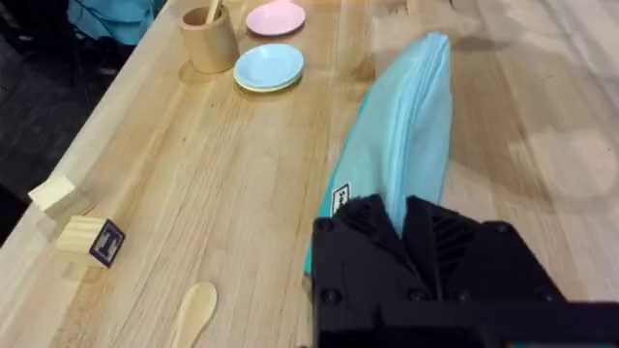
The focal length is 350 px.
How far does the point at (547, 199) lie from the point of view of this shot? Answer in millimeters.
283 millimeters
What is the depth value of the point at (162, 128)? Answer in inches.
14.6 inches
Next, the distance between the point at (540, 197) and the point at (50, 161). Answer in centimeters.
185.1 centimeters
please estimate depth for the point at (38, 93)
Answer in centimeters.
187.7 centimeters
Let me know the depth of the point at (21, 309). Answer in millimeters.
262 millimeters
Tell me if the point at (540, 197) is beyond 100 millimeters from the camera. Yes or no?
yes
